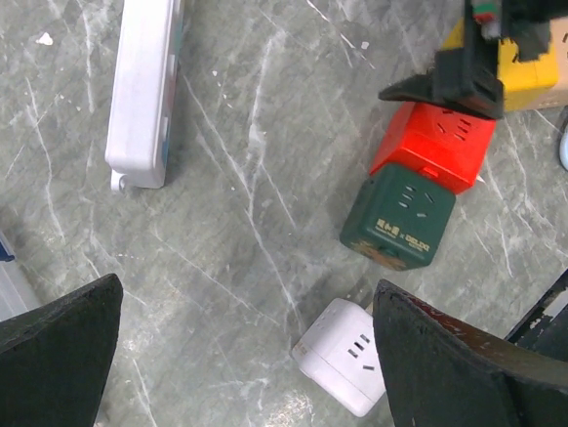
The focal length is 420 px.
Keeping the red cube near [436, 141] still, would the gripper need to go left to be in line with it? Nope
In which horizontal direction in the image should the gripper be moved to increase its clearance from the green cube near [401, 209]? Left
Vertical direction only, in the image: which way is the red cube near [436, 141] from the green cube near [401, 209], up or down? Up
